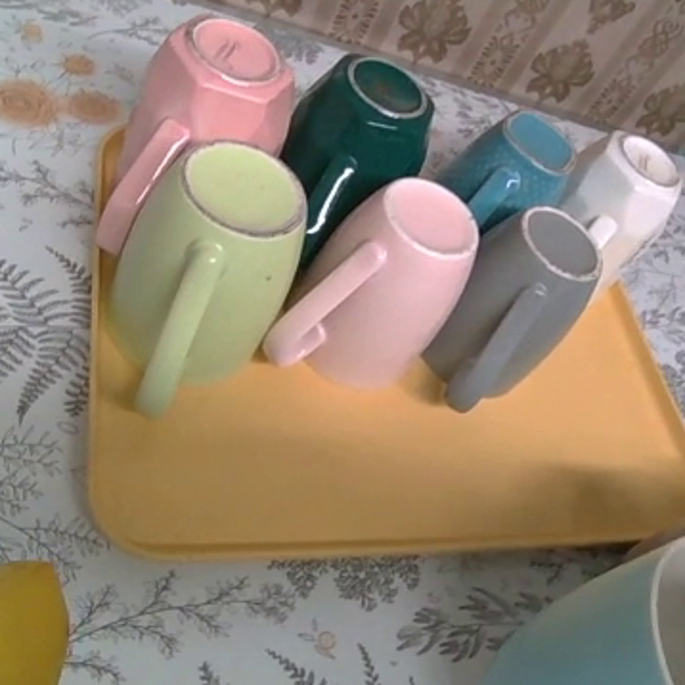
Q: In millimetres, what are the coordinates of the pink mug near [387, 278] in a camera-aligned frame (x right, y down, z forward) whose origin is the gripper's fingertip point?
A: (8, -54, 266)
